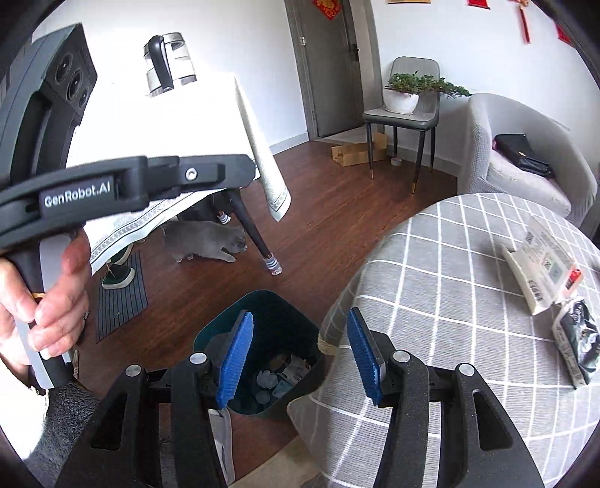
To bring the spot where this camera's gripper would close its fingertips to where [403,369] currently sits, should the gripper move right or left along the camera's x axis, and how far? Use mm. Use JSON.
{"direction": "right", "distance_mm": 34}

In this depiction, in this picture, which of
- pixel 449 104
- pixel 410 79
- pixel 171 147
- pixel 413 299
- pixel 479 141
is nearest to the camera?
pixel 413 299

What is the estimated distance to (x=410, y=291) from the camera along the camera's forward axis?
0.157m

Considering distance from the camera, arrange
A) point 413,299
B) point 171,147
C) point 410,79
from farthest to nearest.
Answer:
point 410,79 → point 171,147 → point 413,299

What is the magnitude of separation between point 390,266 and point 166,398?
17.4 cm

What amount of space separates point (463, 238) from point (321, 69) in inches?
95.80

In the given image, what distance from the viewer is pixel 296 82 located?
1.762m

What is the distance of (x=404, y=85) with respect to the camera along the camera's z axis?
0.863 m

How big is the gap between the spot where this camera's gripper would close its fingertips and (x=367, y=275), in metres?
0.073

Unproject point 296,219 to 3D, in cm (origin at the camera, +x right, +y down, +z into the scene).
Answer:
(-1.3, -17.0, 115.9)

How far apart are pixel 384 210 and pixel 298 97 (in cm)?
156.6

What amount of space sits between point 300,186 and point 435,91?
105.4 cm

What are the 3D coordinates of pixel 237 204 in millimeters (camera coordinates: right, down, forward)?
(-193, -151, 692)

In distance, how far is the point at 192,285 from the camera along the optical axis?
933 mm

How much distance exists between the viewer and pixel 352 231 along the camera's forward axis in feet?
3.358

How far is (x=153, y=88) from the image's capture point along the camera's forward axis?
1.341 ft

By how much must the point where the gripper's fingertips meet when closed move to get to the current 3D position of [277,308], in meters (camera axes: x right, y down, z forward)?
(-0.050, 0.088, 0.376)

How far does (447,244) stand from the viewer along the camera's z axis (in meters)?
0.185

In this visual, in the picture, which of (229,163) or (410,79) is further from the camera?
(410,79)

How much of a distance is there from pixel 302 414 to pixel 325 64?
103.56 inches

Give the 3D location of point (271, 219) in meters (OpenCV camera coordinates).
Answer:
(-0.147, -0.175, 1.194)

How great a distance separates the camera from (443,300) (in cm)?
14.6

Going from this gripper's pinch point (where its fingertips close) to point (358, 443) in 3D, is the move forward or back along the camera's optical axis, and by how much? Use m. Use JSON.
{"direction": "back", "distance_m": 0.040}

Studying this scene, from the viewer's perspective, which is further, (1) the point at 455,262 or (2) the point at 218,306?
(2) the point at 218,306

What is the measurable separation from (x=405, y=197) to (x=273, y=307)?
1019mm

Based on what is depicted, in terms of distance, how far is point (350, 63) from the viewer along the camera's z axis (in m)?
1.891

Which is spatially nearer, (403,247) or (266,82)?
(403,247)
